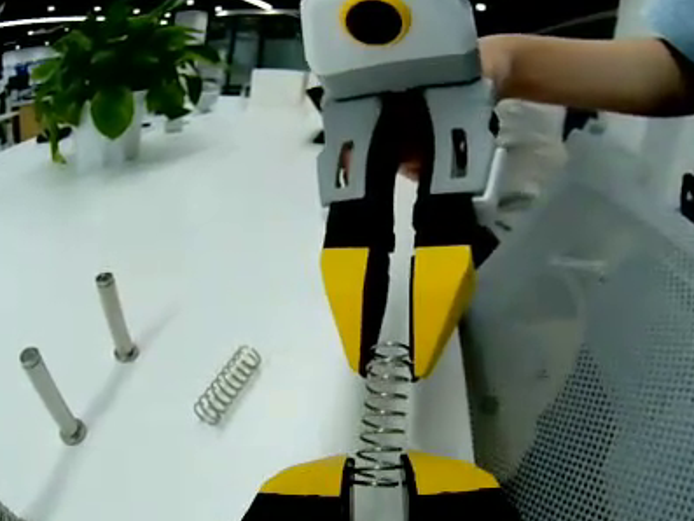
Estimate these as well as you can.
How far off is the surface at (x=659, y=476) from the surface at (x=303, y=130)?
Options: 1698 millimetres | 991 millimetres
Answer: 991 millimetres
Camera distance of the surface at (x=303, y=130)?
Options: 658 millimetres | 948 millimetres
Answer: 948 millimetres
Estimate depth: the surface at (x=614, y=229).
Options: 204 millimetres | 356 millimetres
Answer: 204 millimetres
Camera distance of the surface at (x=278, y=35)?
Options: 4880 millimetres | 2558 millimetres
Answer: 4880 millimetres
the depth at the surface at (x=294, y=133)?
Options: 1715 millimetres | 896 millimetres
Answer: 896 millimetres
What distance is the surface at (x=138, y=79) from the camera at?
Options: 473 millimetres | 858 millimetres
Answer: 473 millimetres
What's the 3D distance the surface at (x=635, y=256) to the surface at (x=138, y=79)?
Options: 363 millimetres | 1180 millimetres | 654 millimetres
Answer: 654 millimetres
